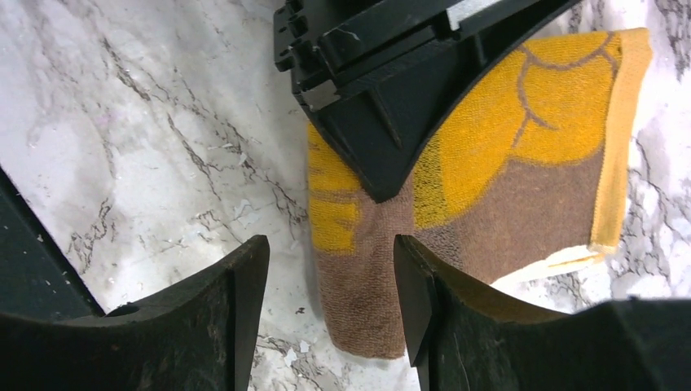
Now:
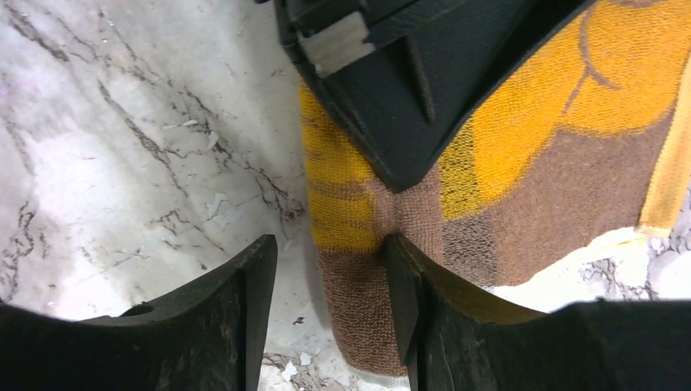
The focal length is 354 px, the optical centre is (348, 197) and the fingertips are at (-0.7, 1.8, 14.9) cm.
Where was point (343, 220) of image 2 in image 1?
[336, 223]
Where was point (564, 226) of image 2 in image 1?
[522, 239]
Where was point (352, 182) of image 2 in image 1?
[343, 190]
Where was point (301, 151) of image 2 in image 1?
[307, 169]
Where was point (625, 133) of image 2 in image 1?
[565, 164]
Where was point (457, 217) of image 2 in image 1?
[429, 226]
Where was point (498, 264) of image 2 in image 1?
[464, 266]
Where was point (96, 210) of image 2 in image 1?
[154, 207]
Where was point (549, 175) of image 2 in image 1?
[506, 196]
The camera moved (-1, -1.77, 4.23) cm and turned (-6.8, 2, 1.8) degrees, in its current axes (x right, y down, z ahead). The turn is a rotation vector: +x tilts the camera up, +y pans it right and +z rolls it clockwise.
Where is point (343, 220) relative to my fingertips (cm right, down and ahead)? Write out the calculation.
Same point in image 1: (336, 223)
Lens distortion: small
Corrected for the turn = (336, 223) rotated by (6.8, -2, -1.8) degrees = (324, 181)
Shift in y = 181 - 220 = -39 px
Pixels from centre = 181 - 197 = -16 px
Depth = (focal length * move down - pixels from centre * move ahead) / shift = (354 * (-1.77) - (-16) * 4.23) / (-39) = (-626.58 - (-67.68)) / (-39) = -558.9 / (-39) = 14.3 cm
Right of the camera = (x - centre x) * depth / focal length = (343 - 348) * 14.3 / 354 = -0.2 cm
Down from the camera = (y - centre y) * depth / focal length = (220 - 197) * 14.3 / 354 = 0.9 cm
From the fingertips = (right, down, depth) - fingertips = (-0.2, 0.9, 14.3) - (-0.7, 1.8, 14.9) = (0.5, -0.9, -0.6) cm
Between the fingers? maybe
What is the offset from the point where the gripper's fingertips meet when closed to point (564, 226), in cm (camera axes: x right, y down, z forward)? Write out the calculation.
Same point in image 1: (522, 239)
Lens distortion: small
Corrected for the turn = (522, 239) rotated by (6.8, -2, -1.8) degrees = (506, 191)
Shift in x = 506 - 564 = -58 px
Pixels from centre = 506 - 348 = 158 px
Depth = (focal length * move right - pixels from centre * move ahead) / shift = (354 * (-1) - 158 * 4.23) / (-58) = (-354 - 668.34) / (-58) = -1022.34 / (-58) = 17.6 cm
Right of the camera = (x - centre x) * depth / focal length = (564 - 348) * 17.6 / 354 = 10.7 cm
Down from the camera = (y - centre y) * depth / focal length = (226 - 197) * 17.6 / 354 = 1.4 cm
From the fingertips = (right, down, depth) - fingertips = (10.7, 1.4, 17.6) - (-0.7, 1.8, 14.9) = (11.4, -0.4, 2.7) cm
Between the fingers? no
